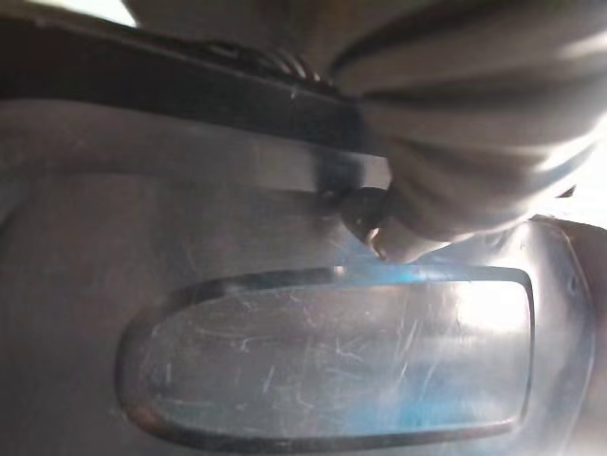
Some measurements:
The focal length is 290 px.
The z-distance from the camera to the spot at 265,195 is 86 millimeters.
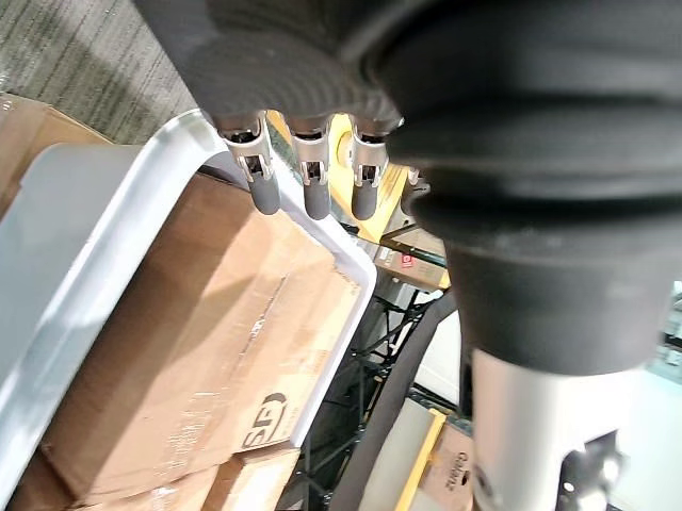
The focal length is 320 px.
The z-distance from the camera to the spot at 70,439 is 232 millimeters.
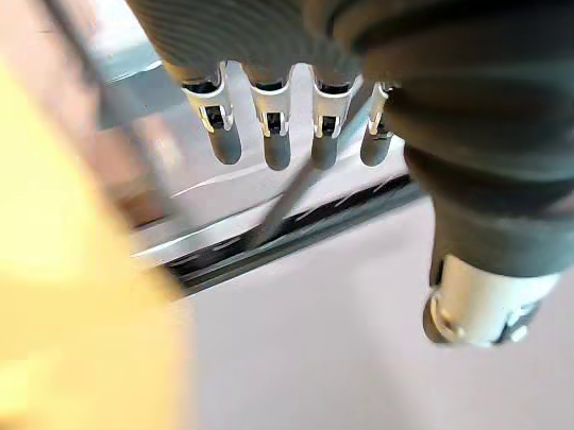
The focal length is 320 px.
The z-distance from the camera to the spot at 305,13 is 65 millimeters.
